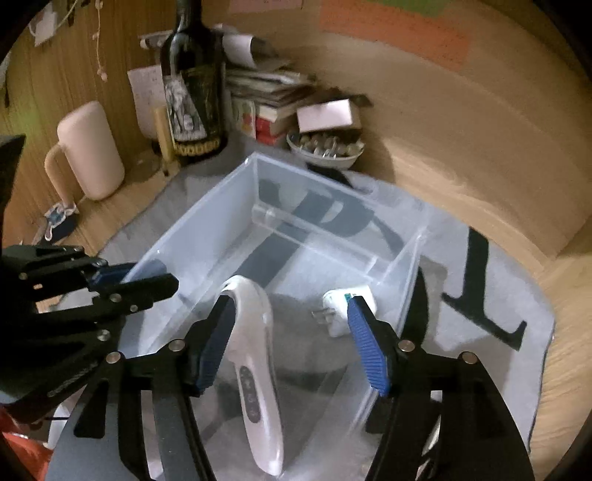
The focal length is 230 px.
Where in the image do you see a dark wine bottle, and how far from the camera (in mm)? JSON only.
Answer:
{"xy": [196, 93], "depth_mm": 193}

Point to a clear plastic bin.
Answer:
(192,211)

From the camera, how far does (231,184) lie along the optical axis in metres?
0.182

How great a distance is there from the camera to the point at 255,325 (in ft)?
0.493

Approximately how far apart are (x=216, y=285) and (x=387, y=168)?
0.302 m

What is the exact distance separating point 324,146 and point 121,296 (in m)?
0.267

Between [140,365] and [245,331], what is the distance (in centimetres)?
8.9

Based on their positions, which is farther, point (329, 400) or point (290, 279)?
point (290, 279)

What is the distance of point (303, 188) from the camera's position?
0.193m

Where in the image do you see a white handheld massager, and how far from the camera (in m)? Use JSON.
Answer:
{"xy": [255, 352], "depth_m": 0.143}

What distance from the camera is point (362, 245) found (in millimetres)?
207

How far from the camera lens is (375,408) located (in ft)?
0.458

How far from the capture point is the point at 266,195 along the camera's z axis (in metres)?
0.222

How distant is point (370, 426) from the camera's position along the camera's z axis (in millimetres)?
131

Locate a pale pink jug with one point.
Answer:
(93, 152)

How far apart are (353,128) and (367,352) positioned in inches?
12.01

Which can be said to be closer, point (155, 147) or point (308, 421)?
point (308, 421)

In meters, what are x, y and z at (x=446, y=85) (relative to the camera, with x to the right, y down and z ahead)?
(0.203, -0.207, 0.186)

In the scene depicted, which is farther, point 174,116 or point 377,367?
point 174,116

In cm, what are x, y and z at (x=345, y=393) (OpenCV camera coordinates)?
(4.4, 11.8, 15.0)

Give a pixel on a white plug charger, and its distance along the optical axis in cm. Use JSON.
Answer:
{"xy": [339, 307], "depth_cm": 16.8}

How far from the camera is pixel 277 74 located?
232mm
